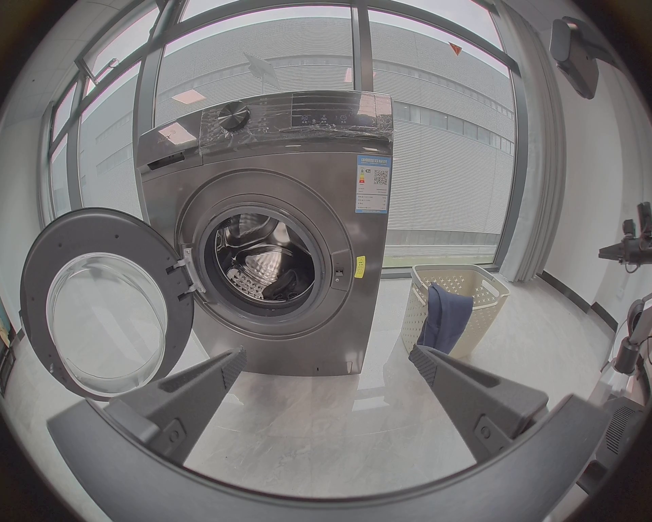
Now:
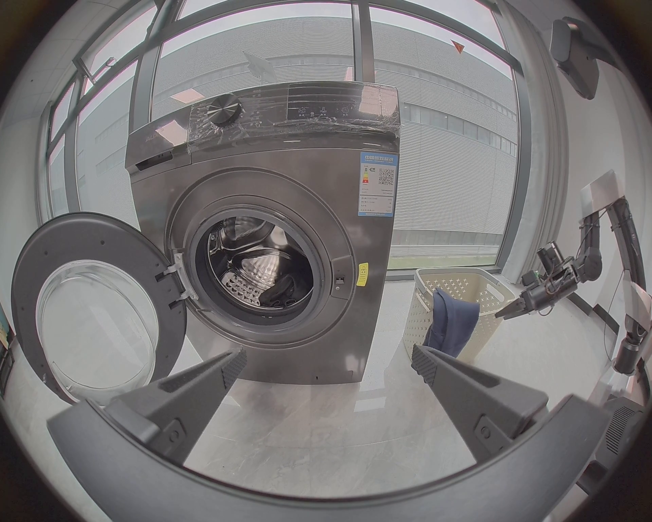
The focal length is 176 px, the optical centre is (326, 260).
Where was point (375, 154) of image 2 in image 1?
[370, 157]
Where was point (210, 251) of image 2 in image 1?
[216, 247]
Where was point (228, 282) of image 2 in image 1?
[233, 278]
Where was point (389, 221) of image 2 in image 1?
[384, 217]
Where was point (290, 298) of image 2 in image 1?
[292, 292]
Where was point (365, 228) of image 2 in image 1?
[362, 224]
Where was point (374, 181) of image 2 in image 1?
[370, 182]
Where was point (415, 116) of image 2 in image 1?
[415, 116]
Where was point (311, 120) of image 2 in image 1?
[313, 126]
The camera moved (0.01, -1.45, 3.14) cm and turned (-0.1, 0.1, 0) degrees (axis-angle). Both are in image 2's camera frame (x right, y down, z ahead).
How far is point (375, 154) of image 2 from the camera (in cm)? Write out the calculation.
Match in image 1: (370, 157)
Lens distortion: too large to triangulate
Depth ≈ 25.8 cm
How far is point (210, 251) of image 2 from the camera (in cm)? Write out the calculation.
Match in image 1: (216, 247)
Lens distortion: too large to triangulate
Depth ≈ 42.2 cm
